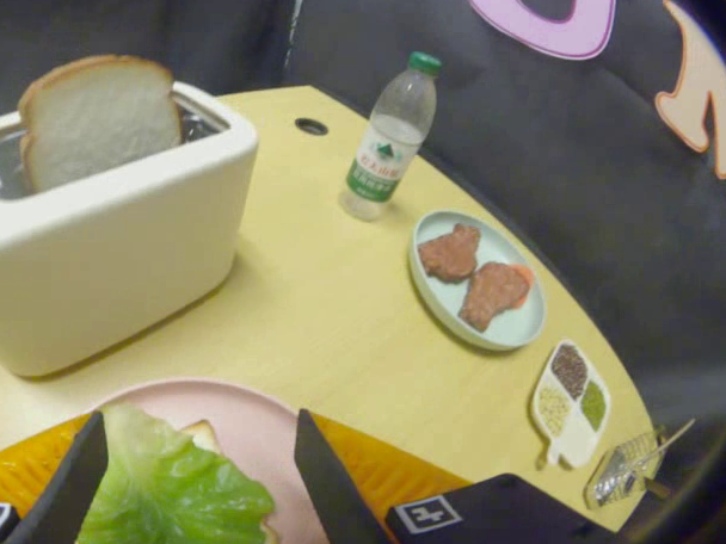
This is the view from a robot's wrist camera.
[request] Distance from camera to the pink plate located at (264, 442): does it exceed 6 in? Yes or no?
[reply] Yes.
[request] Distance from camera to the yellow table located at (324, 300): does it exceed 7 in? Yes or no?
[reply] Yes.
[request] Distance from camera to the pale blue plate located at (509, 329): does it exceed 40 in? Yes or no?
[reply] No.
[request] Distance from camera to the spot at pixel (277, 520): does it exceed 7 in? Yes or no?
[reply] Yes.
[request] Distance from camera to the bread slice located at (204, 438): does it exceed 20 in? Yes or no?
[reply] No.
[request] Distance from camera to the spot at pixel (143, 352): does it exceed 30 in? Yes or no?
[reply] No.
